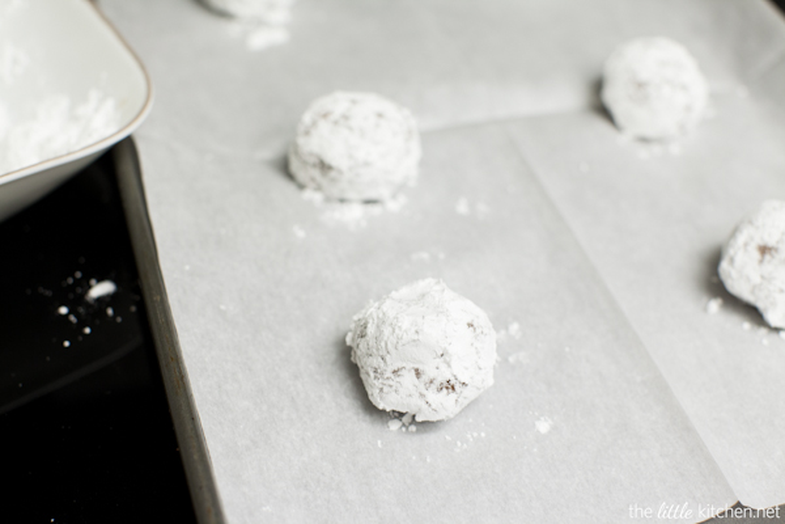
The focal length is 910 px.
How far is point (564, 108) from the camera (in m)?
0.319
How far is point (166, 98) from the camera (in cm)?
29.1
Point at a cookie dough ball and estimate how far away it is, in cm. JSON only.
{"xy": [424, 350], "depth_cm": 22.5}
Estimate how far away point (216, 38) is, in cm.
31.5
